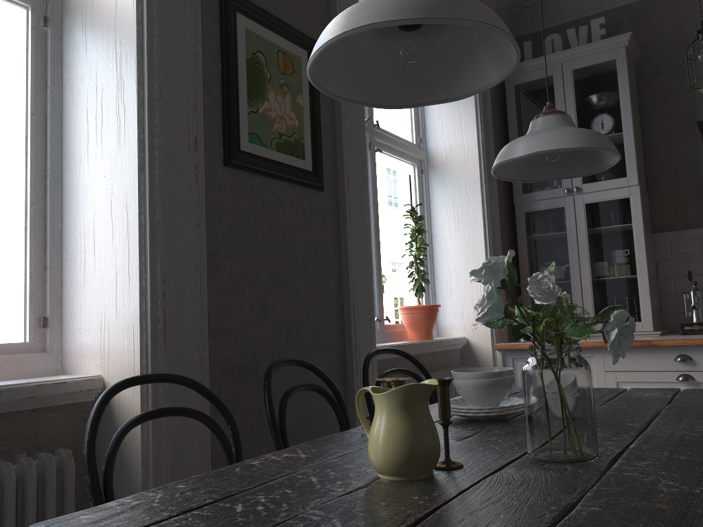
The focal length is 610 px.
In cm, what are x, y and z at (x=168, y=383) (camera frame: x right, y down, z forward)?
(-52, 30, 151)

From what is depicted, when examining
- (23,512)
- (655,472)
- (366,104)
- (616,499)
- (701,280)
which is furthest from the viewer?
(701,280)

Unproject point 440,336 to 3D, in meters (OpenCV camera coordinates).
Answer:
(0.40, 0.47, 3.93)

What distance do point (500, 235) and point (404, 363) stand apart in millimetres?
1290

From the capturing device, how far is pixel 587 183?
12.9ft

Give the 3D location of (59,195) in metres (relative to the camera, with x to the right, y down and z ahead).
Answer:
(-0.98, -0.21, 1.86)

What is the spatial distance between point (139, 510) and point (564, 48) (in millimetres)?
4373

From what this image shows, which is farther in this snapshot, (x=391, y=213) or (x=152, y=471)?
(x=391, y=213)

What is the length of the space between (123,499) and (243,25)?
1.60 meters

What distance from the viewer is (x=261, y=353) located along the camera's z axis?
2.02 m

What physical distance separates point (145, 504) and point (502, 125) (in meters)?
3.79

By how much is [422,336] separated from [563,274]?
1.14 meters

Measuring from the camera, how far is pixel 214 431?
1.51 m

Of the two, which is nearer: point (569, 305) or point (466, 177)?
point (569, 305)

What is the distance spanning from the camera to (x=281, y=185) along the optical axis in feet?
7.20

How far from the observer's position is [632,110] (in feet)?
12.6

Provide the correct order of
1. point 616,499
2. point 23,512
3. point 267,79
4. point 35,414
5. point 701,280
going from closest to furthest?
point 616,499 → point 23,512 → point 35,414 → point 267,79 → point 701,280

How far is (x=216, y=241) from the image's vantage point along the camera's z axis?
190cm

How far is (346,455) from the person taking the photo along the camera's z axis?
1.31 metres

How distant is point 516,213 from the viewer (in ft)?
13.6

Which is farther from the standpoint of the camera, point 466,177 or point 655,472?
point 466,177

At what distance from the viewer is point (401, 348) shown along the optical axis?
3125 mm

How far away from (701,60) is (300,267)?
1.99 meters
